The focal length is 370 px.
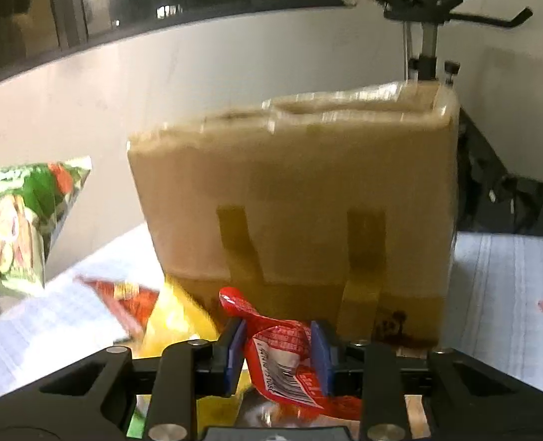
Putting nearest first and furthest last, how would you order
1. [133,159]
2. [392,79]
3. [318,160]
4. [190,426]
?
[190,426] → [318,160] → [133,159] → [392,79]

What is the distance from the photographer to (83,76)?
3.697 ft

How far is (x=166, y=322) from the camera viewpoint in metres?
0.257

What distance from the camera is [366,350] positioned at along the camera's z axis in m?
0.093

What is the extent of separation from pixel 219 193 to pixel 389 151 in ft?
0.472

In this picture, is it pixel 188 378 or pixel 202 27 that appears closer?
pixel 188 378

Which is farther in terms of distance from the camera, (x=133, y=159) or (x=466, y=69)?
(x=466, y=69)

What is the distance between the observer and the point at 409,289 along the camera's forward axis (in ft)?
0.891

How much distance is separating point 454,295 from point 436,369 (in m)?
0.358

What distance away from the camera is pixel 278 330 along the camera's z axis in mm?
129

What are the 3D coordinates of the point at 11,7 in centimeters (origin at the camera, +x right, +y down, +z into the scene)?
(-105.4, -88.3, 105.2)

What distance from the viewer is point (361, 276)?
28.5 cm

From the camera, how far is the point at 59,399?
0.060 m

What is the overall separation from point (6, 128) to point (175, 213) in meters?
1.152

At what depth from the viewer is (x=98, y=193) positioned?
1256mm

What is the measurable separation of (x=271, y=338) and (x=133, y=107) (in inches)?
50.51

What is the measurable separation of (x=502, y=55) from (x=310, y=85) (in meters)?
0.772

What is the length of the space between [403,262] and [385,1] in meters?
1.216

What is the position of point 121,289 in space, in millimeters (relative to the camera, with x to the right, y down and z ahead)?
(-137, 62, 317)

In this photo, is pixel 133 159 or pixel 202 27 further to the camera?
pixel 202 27

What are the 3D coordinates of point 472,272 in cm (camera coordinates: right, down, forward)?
(25.5, 6.3, 42.2)

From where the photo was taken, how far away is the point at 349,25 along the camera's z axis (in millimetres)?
1423

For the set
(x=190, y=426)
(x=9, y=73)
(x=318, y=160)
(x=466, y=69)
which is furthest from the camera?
(x=466, y=69)
